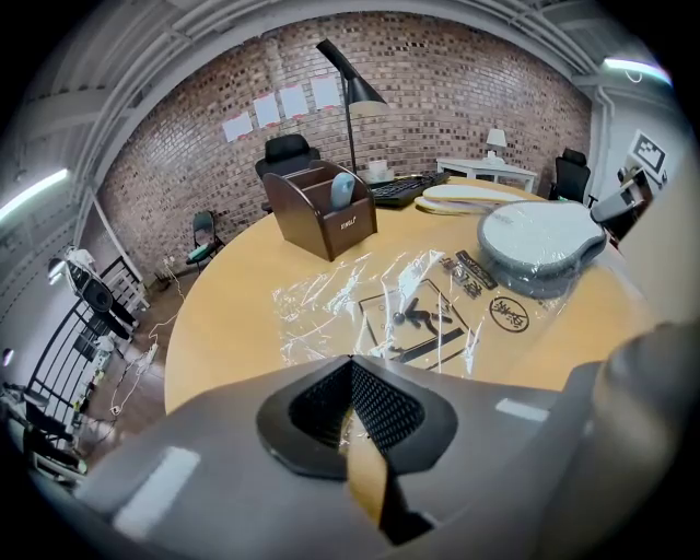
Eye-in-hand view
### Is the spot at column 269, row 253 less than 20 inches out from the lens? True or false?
true

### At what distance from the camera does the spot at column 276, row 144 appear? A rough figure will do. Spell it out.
thirty-eight inches

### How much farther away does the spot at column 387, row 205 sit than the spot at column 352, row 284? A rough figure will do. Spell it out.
seven inches

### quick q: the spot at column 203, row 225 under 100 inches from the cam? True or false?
true

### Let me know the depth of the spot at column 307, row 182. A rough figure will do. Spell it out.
ten inches

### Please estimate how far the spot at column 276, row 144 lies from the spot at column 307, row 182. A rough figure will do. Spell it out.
forty-six inches

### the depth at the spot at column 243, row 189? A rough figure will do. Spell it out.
fifty-eight inches

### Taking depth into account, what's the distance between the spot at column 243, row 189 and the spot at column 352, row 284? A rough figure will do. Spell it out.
seventy-eight inches

